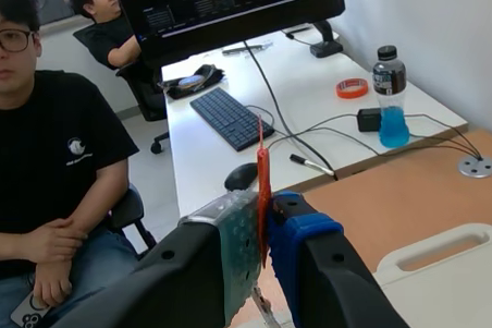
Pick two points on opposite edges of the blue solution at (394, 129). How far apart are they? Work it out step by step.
Physical span ≈ 9.3 cm
Endpoints: (394, 106), (394, 147)
Span in pixels = 147 − 106 = 41 px
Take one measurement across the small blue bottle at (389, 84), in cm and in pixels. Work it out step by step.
Physical span ≈ 22.6 cm
Endpoints: (388, 46), (392, 147)
Span in pixels = √((392 − 388)² + (147 − 46)²) = 101 px
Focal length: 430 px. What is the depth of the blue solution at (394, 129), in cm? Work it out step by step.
Distance from the camera = focal length × physical span ÷ span in pixels = 430 × 9.3 ÷ 41 = 97.5 cm
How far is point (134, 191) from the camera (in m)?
1.201
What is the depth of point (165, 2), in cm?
114.8
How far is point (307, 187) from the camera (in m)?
0.948
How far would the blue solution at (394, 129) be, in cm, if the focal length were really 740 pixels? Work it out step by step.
Distance from the camera = focal length × physical span ÷ span in pixels = 740 × 9.3 ÷ 41 = 167.9 cm
